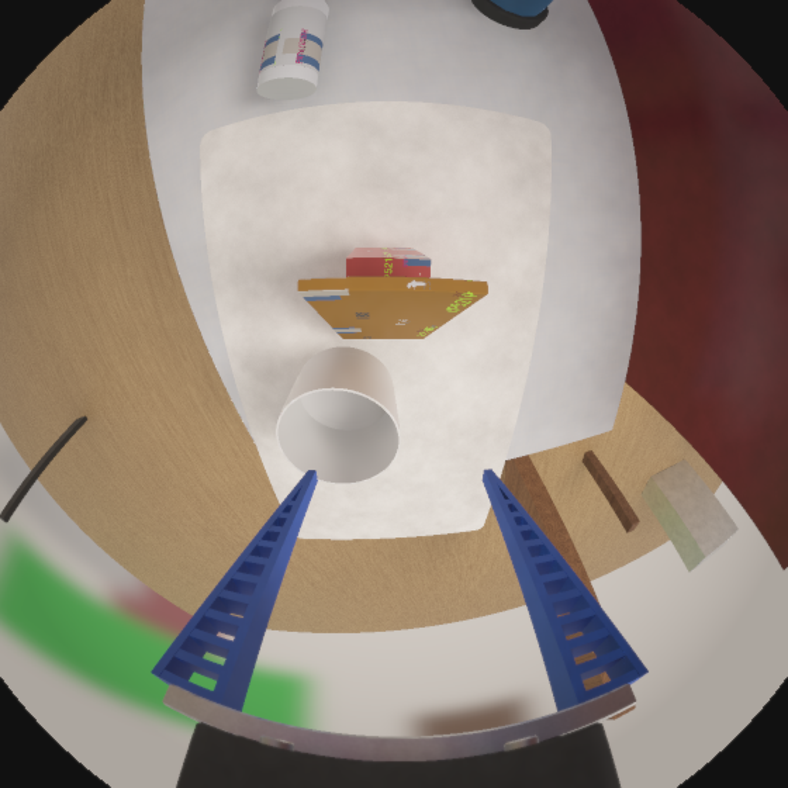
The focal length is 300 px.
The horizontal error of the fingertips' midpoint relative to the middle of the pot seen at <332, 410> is 4.3 inches.
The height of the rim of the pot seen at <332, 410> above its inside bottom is 3.6 inches.
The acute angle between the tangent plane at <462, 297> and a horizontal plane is 60 deg.
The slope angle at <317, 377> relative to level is 89 deg.
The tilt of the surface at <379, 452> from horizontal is 89 deg.
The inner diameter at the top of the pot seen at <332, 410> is 4.7 inches.
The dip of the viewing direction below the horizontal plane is 58 deg.
